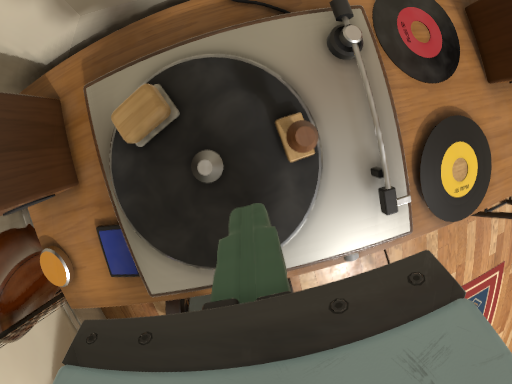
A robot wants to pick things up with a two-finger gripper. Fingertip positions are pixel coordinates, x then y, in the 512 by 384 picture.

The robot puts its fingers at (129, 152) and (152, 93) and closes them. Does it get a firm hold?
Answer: No

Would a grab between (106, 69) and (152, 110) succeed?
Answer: No

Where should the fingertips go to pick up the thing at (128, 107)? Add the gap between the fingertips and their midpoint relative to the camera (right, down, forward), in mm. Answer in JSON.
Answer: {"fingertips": [[133, 84], [164, 148]], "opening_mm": 82, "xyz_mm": [-116, -82, 255]}

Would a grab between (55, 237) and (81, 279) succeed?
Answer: No

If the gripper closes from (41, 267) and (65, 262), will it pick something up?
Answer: No

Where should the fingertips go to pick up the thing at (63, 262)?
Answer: [[46, 244], [72, 284]]

